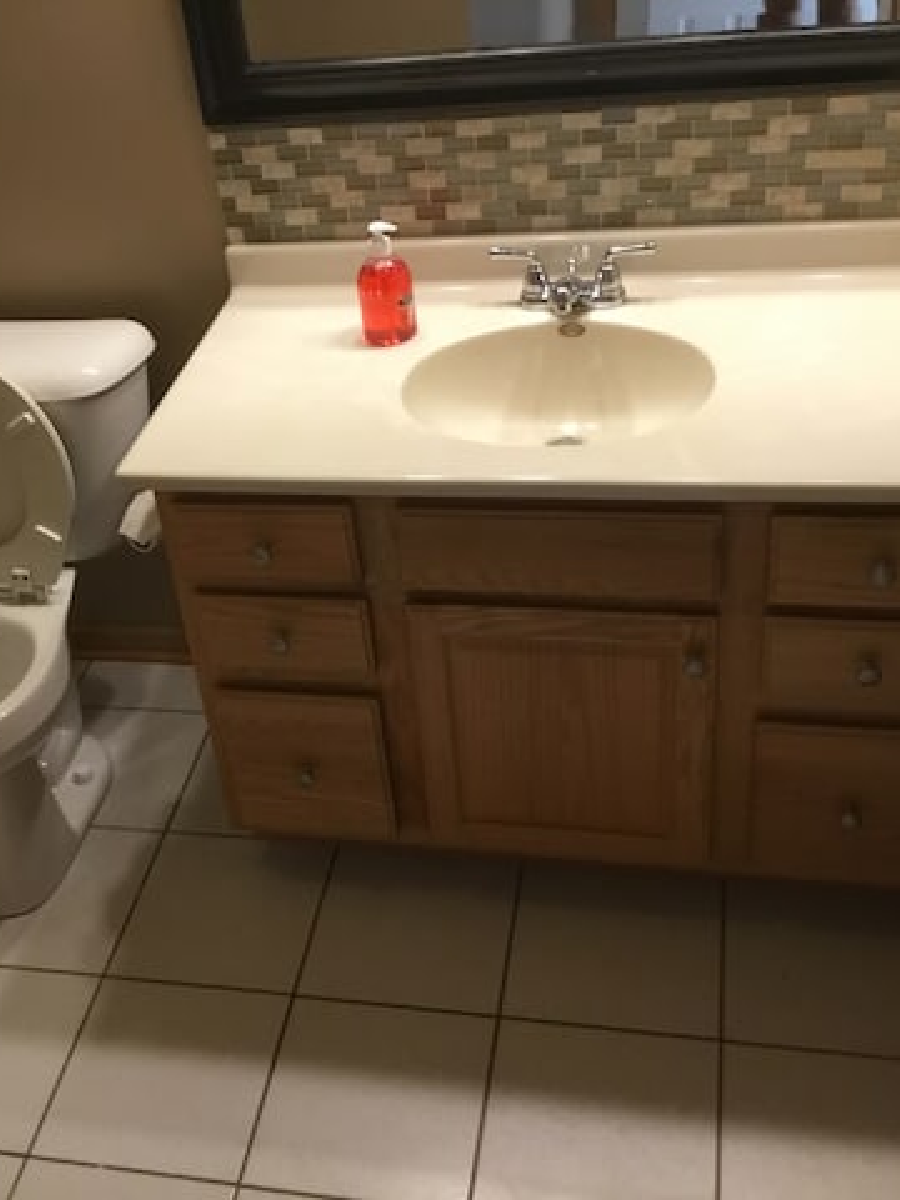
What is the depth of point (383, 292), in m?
1.847
